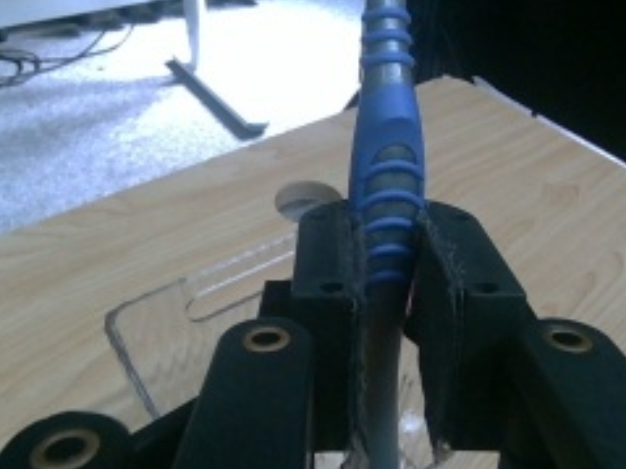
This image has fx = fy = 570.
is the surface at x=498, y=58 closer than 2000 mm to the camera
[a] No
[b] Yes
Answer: [b]
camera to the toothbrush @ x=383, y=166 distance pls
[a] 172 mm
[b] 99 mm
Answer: [b]
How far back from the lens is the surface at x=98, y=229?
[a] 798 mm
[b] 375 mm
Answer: [b]
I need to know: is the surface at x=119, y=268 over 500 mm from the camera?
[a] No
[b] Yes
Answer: [a]
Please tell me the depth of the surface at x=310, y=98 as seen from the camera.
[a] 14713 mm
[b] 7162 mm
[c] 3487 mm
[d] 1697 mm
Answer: [d]
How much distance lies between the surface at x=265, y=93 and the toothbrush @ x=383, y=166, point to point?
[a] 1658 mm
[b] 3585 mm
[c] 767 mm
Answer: [a]
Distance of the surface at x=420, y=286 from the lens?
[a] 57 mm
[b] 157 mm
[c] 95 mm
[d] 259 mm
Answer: [c]
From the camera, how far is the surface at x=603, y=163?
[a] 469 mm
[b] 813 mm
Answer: [a]
